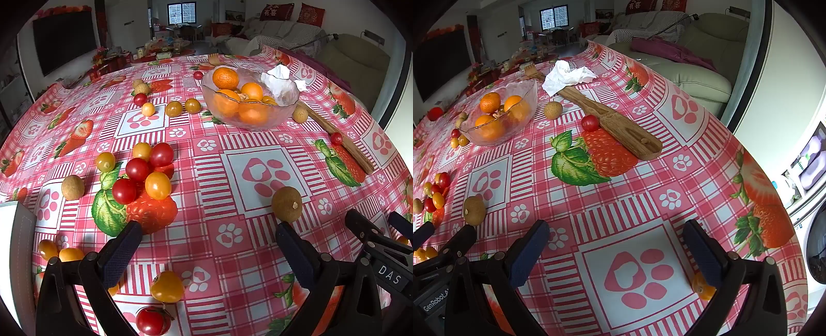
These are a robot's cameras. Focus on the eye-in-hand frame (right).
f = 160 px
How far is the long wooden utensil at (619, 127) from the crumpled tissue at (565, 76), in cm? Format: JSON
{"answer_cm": 16.0}
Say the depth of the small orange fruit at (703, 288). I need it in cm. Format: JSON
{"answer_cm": 7.3}
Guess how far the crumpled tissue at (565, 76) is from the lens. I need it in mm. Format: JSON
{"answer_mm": 223}
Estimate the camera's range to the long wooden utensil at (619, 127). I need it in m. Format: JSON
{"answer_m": 0.164}
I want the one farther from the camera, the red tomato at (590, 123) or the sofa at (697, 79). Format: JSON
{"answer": "sofa"}
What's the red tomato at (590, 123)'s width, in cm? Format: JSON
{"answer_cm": 1.9}
